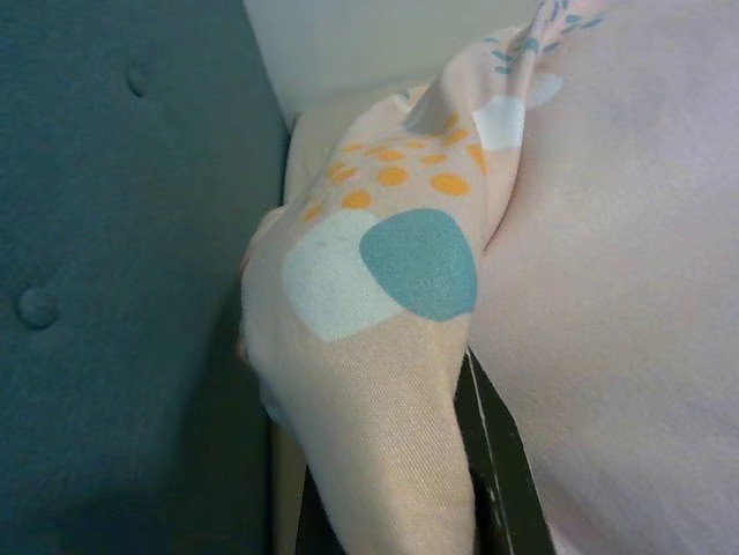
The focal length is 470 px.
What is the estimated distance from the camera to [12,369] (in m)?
0.220

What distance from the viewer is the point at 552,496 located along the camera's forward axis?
0.082 meters

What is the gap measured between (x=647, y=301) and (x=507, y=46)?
0.251 feet

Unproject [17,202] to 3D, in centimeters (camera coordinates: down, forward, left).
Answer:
(-3.7, 23.5, 17.8)

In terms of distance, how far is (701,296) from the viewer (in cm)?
9.8

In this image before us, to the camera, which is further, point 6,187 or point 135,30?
point 135,30

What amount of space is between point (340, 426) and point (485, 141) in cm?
7.9

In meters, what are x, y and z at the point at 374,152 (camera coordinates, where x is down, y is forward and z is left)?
(-0.028, 0.106, 0.000)

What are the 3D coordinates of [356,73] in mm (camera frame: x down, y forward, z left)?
(-364, 844, 30)

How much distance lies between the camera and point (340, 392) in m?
0.061

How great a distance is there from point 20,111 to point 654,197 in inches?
11.45

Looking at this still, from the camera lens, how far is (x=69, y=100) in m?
0.281

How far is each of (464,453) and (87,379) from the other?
27.0 centimetres

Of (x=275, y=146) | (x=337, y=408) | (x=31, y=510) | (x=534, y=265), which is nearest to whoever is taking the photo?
(x=337, y=408)

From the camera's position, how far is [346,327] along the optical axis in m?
0.065

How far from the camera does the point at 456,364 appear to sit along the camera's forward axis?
0.069m

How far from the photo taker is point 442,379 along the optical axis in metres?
0.065

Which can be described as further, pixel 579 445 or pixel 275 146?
pixel 275 146

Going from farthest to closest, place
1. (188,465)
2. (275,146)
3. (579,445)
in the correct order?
(275,146), (188,465), (579,445)

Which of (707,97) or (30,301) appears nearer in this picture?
(707,97)

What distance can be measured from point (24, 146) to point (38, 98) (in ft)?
0.106

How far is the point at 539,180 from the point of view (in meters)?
0.114

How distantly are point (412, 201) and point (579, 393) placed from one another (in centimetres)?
4.8
